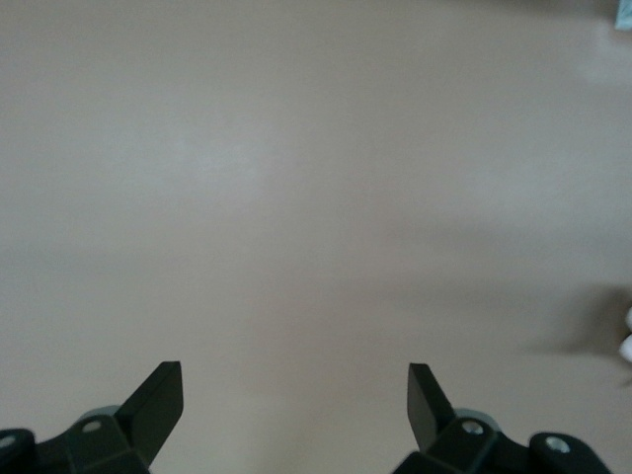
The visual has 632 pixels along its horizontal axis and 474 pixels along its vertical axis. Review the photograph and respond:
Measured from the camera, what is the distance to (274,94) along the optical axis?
58.6cm

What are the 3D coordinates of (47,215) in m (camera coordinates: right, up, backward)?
(-0.451, 0.042, -0.631)

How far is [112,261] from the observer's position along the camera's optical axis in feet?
2.083

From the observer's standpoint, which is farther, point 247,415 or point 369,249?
point 247,415

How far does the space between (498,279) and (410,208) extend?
0.591 feet

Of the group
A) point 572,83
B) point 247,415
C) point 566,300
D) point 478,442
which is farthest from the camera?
point 247,415

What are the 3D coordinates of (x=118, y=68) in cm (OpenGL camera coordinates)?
(-31.3, 27.0, -59.4)

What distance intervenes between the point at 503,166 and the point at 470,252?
0.458 feet

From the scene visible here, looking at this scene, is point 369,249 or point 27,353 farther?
point 27,353

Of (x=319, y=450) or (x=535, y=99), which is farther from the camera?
(x=319, y=450)

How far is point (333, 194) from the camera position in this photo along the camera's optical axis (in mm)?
600

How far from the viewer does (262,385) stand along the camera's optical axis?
649 mm

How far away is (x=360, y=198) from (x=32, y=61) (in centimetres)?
56.2

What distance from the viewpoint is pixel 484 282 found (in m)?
0.605

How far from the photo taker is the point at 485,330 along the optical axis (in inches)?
24.18

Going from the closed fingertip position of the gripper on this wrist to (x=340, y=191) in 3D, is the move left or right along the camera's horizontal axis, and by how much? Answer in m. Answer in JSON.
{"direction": "right", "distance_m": 0.043}

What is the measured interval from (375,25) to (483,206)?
31.8cm

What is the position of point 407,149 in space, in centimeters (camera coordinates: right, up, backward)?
(13.5, 14.0, -58.5)

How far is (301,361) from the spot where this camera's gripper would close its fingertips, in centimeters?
49.5

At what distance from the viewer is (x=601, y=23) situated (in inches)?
21.54

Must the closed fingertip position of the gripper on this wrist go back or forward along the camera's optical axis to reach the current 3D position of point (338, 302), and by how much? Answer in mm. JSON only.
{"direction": "forward", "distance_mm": 458}

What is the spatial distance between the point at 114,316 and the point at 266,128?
40.7 centimetres

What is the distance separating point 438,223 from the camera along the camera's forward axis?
23.49 inches

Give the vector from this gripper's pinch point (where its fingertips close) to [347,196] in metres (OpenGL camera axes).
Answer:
(0.054, 0.133, -0.435)

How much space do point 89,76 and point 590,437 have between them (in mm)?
998

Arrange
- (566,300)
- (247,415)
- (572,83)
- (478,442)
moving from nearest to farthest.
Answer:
(478,442)
(572,83)
(566,300)
(247,415)

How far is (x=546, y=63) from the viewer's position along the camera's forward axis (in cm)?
55.8
